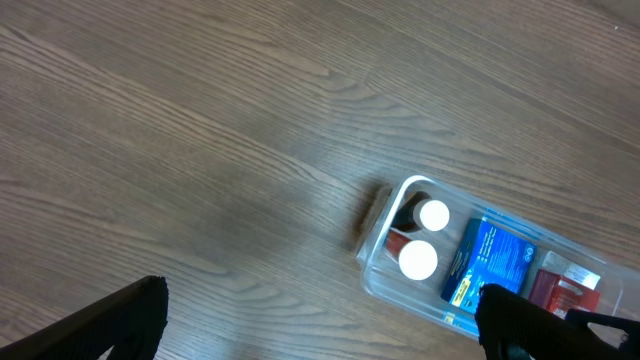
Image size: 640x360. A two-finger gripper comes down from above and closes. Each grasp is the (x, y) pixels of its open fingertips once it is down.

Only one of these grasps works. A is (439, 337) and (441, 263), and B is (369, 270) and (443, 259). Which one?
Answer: B

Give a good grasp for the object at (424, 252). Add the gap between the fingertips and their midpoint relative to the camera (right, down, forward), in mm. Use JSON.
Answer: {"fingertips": [[390, 278], [419, 227]], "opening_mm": 56, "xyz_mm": [80, 69, 311]}

